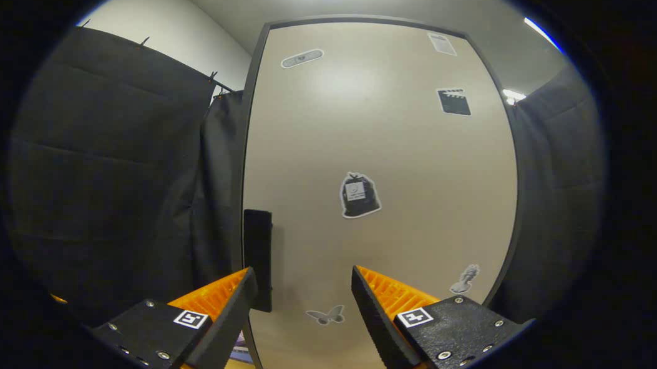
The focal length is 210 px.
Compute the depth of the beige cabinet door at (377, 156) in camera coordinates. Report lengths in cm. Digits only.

21.3

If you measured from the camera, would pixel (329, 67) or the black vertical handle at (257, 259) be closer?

black vertical handle at (257, 259)

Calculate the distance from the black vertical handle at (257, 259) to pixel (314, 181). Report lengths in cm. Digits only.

11.7

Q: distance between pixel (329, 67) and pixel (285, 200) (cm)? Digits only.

20.7

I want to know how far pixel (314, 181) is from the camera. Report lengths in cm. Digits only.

22.1

